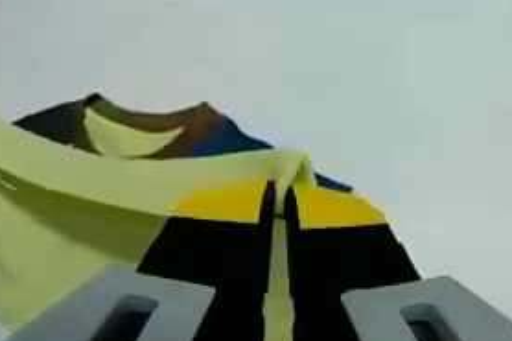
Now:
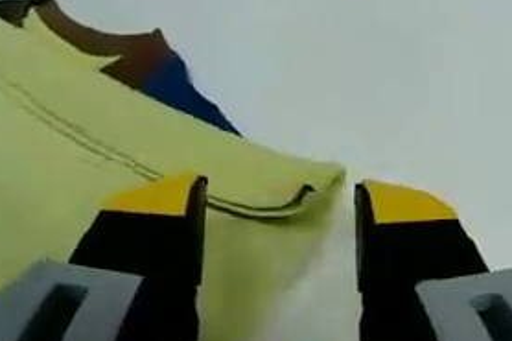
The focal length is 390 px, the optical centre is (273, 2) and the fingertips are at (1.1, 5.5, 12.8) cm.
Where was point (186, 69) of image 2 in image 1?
[237, 125]
